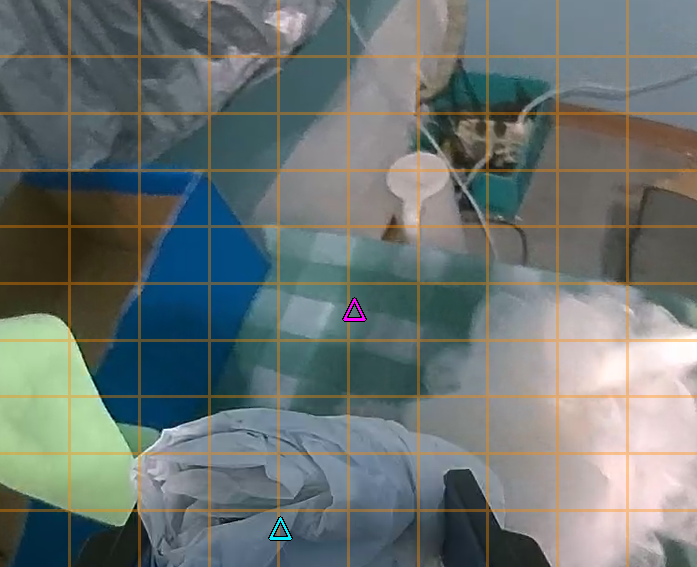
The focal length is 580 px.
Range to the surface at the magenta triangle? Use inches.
15.7
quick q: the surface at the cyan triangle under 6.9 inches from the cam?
yes
